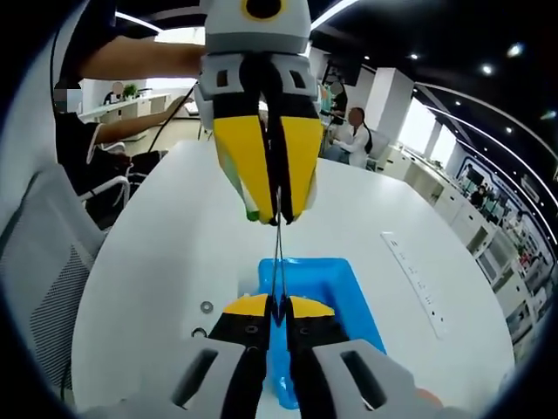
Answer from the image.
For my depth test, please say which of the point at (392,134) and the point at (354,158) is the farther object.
The point at (392,134) lies farther out.
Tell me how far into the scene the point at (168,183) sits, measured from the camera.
It's about 0.4 m away.
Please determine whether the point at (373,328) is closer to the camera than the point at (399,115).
yes
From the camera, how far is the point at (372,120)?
Close to 3.3 m.
